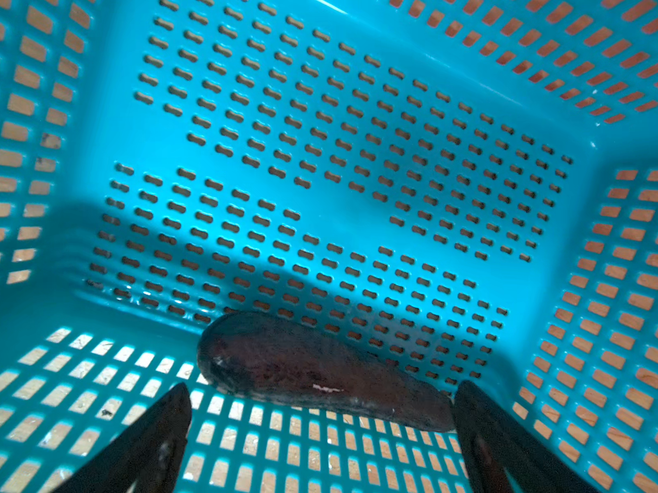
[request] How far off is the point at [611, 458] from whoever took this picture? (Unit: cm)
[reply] Looks like 15.9 centimeters.
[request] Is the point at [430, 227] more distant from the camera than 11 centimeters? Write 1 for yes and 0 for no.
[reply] 1
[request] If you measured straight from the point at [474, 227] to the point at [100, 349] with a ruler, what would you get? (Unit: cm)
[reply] They're about 23.6 centimeters apart.
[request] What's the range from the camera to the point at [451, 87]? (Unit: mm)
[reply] Depth: 164 millimeters.
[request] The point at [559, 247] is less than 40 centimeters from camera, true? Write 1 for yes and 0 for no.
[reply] 1
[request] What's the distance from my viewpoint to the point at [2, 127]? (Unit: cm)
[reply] Looks like 11.1 centimeters.
